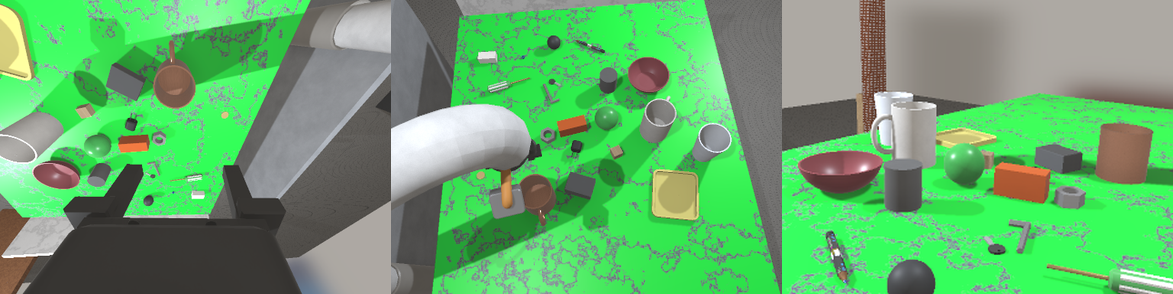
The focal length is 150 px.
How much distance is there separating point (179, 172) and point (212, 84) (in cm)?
33.8

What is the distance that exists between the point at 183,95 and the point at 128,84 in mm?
128

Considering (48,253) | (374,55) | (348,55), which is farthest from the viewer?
(48,253)

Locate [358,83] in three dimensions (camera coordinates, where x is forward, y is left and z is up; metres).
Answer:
(0.345, -0.376, 0.145)

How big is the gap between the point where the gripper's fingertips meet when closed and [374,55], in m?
0.49

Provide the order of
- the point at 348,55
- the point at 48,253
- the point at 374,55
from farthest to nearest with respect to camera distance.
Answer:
1. the point at 48,253
2. the point at 348,55
3. the point at 374,55

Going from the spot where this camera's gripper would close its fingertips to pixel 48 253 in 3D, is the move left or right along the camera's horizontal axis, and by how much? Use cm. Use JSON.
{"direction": "left", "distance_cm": 58.4}

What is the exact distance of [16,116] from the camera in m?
0.39

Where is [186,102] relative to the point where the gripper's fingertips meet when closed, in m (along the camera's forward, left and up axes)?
(0.220, 0.010, 0.118)

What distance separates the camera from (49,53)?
1.040 ft

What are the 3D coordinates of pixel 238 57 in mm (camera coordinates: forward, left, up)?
(366, -106, 218)

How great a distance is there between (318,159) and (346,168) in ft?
1.94

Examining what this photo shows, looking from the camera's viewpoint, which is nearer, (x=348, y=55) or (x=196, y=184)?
(x=348, y=55)

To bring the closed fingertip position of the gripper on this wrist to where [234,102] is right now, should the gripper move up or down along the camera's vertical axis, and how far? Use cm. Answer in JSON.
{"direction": "up", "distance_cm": 14.8}

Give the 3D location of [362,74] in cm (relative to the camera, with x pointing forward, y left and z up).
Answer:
(33.9, -37.9, 16.5)

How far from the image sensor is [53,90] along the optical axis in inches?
14.16

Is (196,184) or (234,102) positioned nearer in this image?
(234,102)

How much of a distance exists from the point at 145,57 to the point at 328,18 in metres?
0.43

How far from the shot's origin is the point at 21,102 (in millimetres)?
366

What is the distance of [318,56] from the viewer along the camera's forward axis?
44.2 cm

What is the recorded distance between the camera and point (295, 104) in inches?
19.92

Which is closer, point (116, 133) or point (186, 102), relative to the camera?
point (186, 102)

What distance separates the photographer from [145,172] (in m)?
0.56

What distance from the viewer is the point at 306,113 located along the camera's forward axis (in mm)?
468

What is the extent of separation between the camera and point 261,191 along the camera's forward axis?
640 mm

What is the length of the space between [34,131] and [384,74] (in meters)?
0.77

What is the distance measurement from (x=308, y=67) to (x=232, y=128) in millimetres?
303
